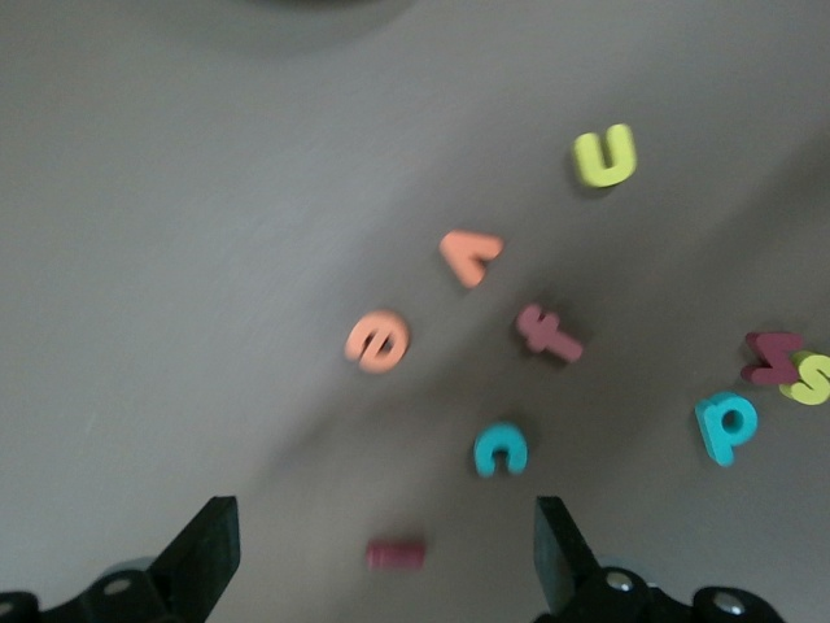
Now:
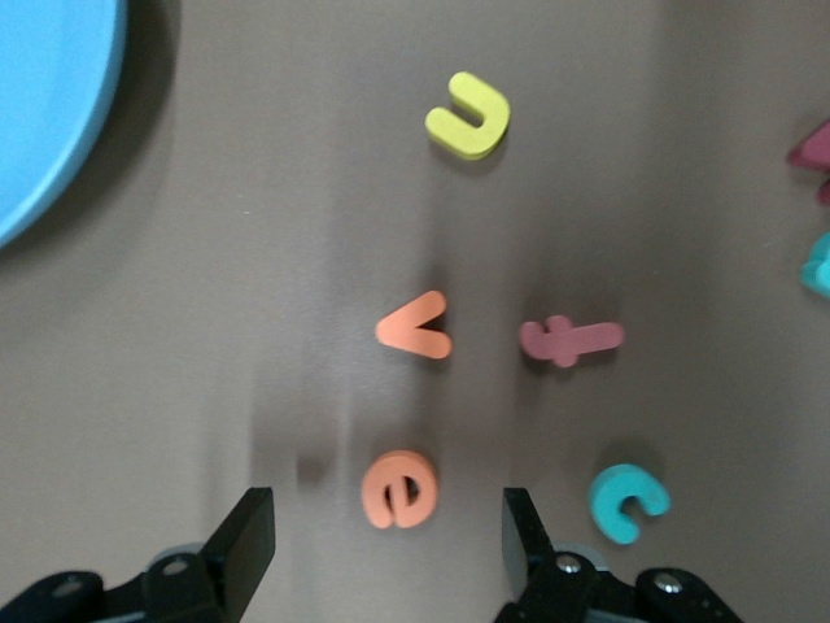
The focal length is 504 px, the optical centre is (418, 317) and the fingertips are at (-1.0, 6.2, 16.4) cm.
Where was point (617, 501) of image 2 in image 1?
[495, 446]
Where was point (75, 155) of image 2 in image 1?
out of view
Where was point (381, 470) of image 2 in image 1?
[378, 320]
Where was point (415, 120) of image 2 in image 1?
[572, 131]
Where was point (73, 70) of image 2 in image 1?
out of view
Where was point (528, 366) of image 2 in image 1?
[510, 332]
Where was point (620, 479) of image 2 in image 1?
[506, 433]
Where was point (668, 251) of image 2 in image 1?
[643, 331]
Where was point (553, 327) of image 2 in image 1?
[545, 320]
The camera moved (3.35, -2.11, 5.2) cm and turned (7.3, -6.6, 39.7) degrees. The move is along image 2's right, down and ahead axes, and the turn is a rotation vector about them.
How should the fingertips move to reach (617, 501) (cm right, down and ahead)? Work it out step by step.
Same point in image 1: (495, 446)
Lens distortion: small
Without the rotation = (495, 446) rotated by (-7.3, 6.6, -39.7) degrees = (647, 411)
Shift in y = 411 - 501 = -90 px
Pixels from centre = 411 - 317 = 94 px
Depth = (focal length * move down - pixels from centre * move ahead) / shift = (504 * (-2.11) - 94 * 5.2) / (-90) = (-1063.44 - 488.8) / (-90) = -1552.24 / (-90) = 17.2 cm
Right of the camera = (x - centre x) * depth / focal length = (617 - 418) * 17.2 / 504 = 6.8 cm
Down from the camera = (y - centre y) * depth / focal length = (501 - 317) * 17.2 / 504 = 6.3 cm
Offset = (right, down, depth) - fingertips = (6.8, 6.3, 17.2) - (-1.0, 6.2, 16.4) = (7.8, 0.1, 0.8) cm
Is that point where the fingertips would close? no
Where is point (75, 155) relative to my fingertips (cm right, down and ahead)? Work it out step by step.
Same point in image 1: out of view, so can't triangulate
Depth by eye ≈ 15.3 cm
Right of the camera = (x - centre x) * depth / focal length = (75 - 418) * 15.3 / 504 = -10.4 cm
Down from the camera = (y - centre y) * depth / focal length = (155 - 317) * 15.3 / 504 = -4.9 cm
Offset = (right, down, depth) - fingertips = (-10.4, -4.9, 15.3) - (-1.0, 6.2, 16.4) = (-9.4, -11.1, -1.1) cm
Is that point where the fingertips would close? no
